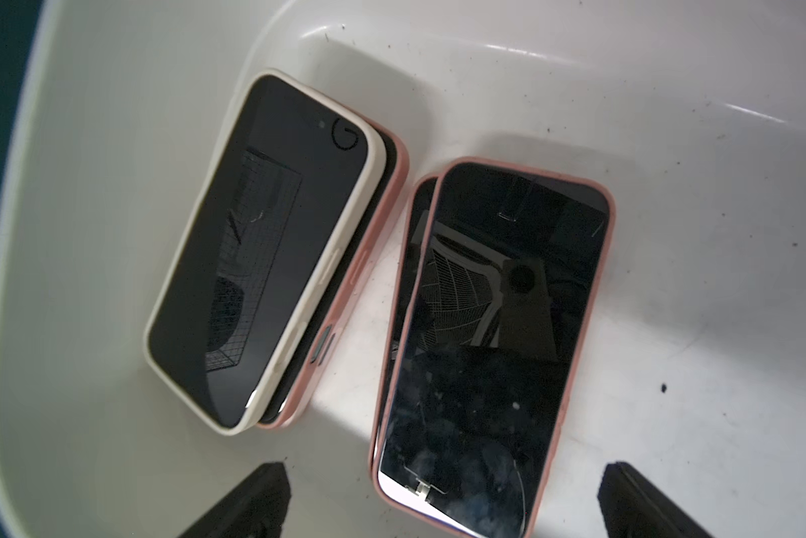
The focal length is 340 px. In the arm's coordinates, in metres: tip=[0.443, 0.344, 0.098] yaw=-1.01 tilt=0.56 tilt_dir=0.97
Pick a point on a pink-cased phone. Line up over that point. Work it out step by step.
Pink-cased phone: pixel (598, 187)
Going straight down, the gripper lands at: (462, 433)
Error right in the image ≈ 0.053 m
Error up in the image ≈ 0.090 m
Image right, in the arm's axes = (cos(yaw), sin(yaw)) = (cos(-1.01), sin(-1.01)) = (0.532, -0.847)
Image up, in the arm's axes = (-sin(yaw), cos(yaw)) = (0.847, 0.532)
Move = error right * image right + error up * image up = 0.053 * (0.532, -0.847) + 0.090 * (0.847, 0.532) = (0.104, 0.003) m
New position = tip + move = (0.443, 0.344) + (0.104, 0.003) = (0.547, 0.347) m
Distance to move = sqrt(0.104^2 + 0.003^2) = 0.104 m
Lined up already (within 0.02 m)? 0.104 >= 0.02, so no
